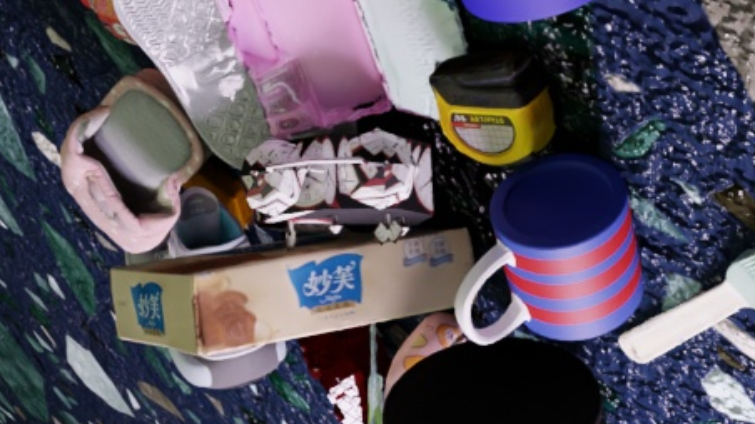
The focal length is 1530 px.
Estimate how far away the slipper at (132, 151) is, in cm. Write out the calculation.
Edge pixels: (73, 121), (171, 233)
Actual size across the line of sight ≈ 11.5 cm
Size in the image = √((171 − 73)² + (233 − 121)²) = 149 px
Distance from the camera = focal length × actual size ÷ size in the image = 1530 × 11.5 ÷ 149 = 118.1 cm
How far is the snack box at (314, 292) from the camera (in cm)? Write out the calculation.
Edge pixels: (115, 317), (465, 278)
Actual size across the line of sight ≈ 24.1 cm
Size in the image = √((465 − 115)² + (317 − 278)²) = 352 px
Distance from the camera = focal length × actual size ÷ size in the image = 1530 × 24.1 ÷ 352 = 104.8 cm
